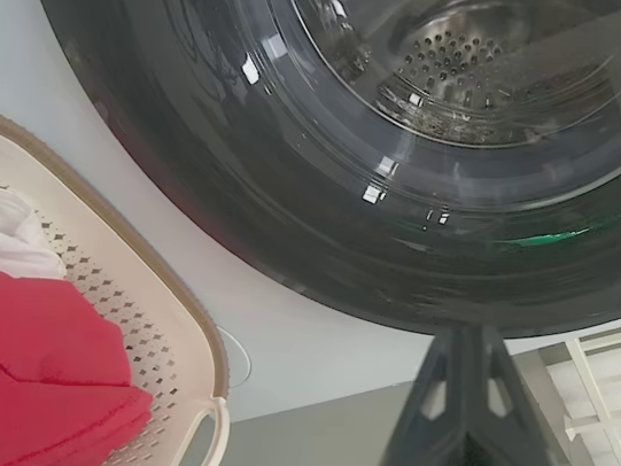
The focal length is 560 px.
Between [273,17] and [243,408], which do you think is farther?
[243,408]

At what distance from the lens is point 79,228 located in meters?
0.503

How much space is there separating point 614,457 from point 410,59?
6.700ft

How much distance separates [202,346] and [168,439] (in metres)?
0.083

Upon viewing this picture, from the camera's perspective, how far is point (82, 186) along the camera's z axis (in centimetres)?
48.2

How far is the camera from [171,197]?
43.7 centimetres

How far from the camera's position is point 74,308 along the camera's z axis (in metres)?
0.447

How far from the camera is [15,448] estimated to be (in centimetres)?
39.2

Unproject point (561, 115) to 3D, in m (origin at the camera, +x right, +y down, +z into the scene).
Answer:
(0.176, -0.086, 0.375)

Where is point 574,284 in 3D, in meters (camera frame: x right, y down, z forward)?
(0.190, 0.036, 0.374)

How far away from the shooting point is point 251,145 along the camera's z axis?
0.402 metres

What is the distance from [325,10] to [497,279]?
224 millimetres

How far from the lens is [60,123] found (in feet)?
1.532

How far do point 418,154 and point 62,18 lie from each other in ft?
0.763

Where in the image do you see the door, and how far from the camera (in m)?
(489, 83), 0.391 m

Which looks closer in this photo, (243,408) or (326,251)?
(326,251)

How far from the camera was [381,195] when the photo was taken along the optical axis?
1.385 feet
